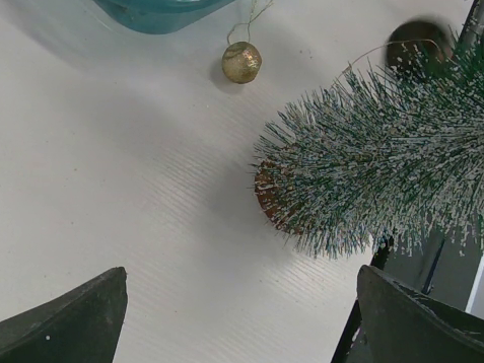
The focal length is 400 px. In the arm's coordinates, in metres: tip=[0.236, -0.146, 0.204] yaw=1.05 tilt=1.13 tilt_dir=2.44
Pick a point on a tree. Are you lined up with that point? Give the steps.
Tree: at (453, 147)
Going straight down, the gripper lands at: (162, 297)
Offset right in the picture ≈ 0.108 m
Offset up in the picture ≈ 0.064 m
Picture right, in the arm's axes = (cos(yaw), sin(yaw)) = (cos(1.05), sin(1.05)) = (0.498, 0.867)
Picture up, in the arm's axes = (-sin(yaw), cos(yaw)) = (-0.867, 0.498)
Move = offset right × picture right + offset up × picture up = 0.108 × (0.498, 0.867) + 0.064 × (-0.867, 0.498) = (-0.002, 0.126) m
Target = tip + move = (0.236, -0.146) + (-0.002, 0.126) = (0.234, -0.020) m
Length of the move = √((-0.002)² + 0.126²) = 0.126 m
Lined up (within 0.02 m)? 0.126 ≥ 0.02, so no
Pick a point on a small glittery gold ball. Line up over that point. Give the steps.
Small glittery gold ball: at (240, 59)
Going straight down, the gripper lands at: (162, 297)
Offset right in the picture ≈ 0.058 m
Offset up in the picture ≈ 0.214 m
Picture right, in the arm's axes = (cos(yaw), sin(yaw)) = (cos(1.05), sin(1.05)) = (0.498, 0.867)
Picture up, in the arm's axes = (-sin(yaw), cos(yaw)) = (-0.867, 0.498)
Move = offset right × picture right + offset up × picture up = 0.058 × (0.498, 0.867) + 0.214 × (-0.867, 0.498) = (-0.157, 0.157) m
Target = tip + move = (0.236, -0.146) + (-0.157, 0.157) = (0.079, 0.011) m
Length of the move = √((-0.157)² + 0.157²) = 0.222 m
Already lined up (within 0.02 m)? 0.222 ≥ 0.02, so no
